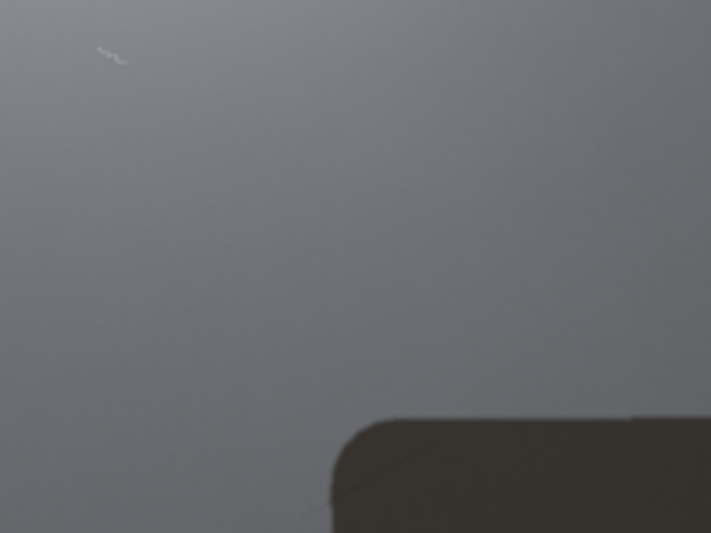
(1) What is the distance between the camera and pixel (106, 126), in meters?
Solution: 0.159 meters, roughly.
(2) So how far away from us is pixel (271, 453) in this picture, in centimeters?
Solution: It's roughly 16.4 centimeters from the lens.
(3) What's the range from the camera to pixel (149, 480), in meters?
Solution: Somewhere near 0.164 meters.
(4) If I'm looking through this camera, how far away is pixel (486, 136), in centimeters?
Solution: Depth: 16.0 centimeters.
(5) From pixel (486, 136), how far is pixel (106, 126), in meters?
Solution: roughly 0.033 meters
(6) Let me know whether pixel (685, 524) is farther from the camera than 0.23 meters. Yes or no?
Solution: No
